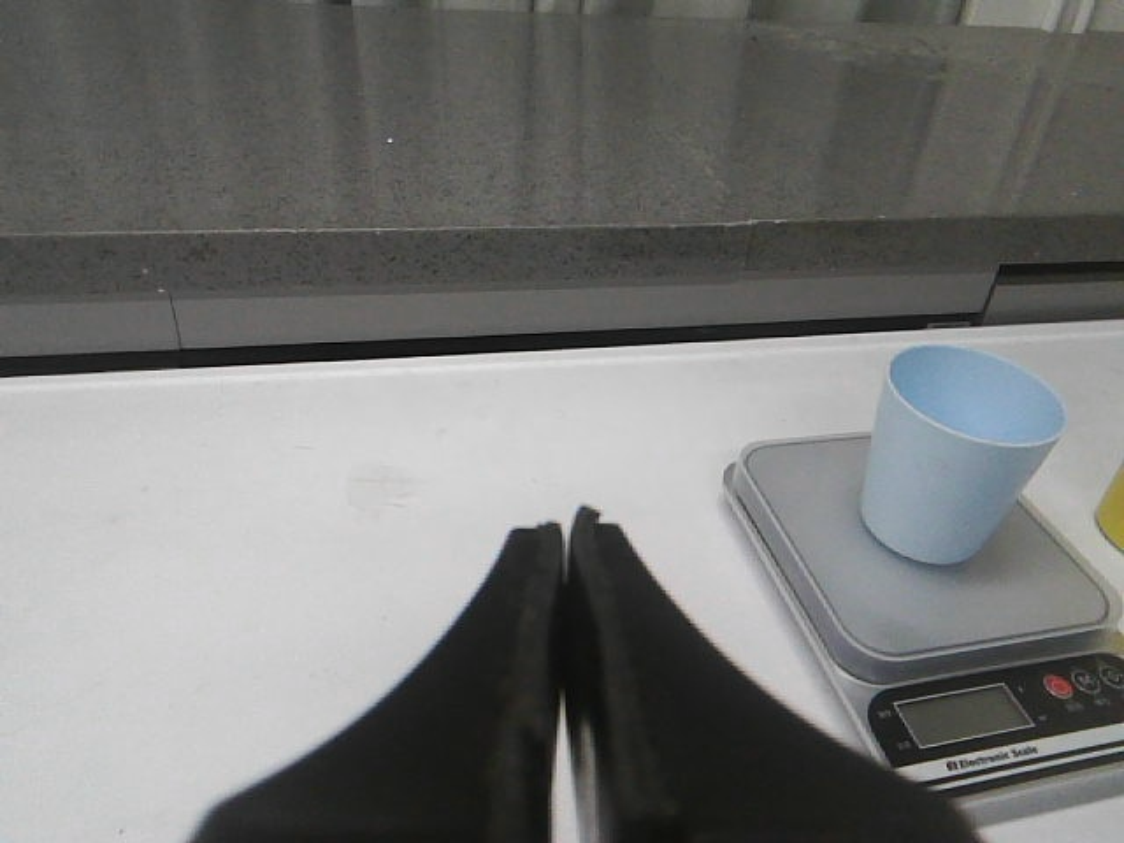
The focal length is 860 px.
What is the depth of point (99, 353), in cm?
55.2
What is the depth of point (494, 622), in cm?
9.3
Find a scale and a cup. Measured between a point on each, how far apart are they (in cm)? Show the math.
Scale: pixel (977, 668), depth ≈ 38.0 cm
Cup: pixel (935, 508), depth ≈ 38.3 cm
Gap across the image ≈ 7.2 cm
Depth gap = 38.3 - 38.0 = 0.3 cm
Total distance = √(gap across the image² + depth gap²) = √(7.2² + 0.3²) = 7.2 cm
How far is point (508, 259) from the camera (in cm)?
55.1
